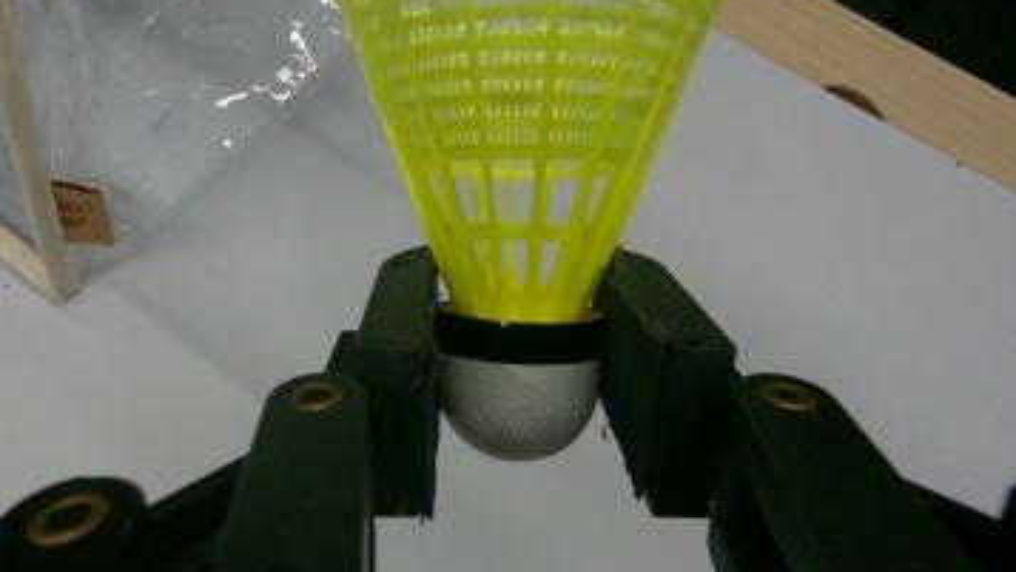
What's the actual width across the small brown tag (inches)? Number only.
0.7
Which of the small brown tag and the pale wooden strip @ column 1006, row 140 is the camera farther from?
pale wooden strip
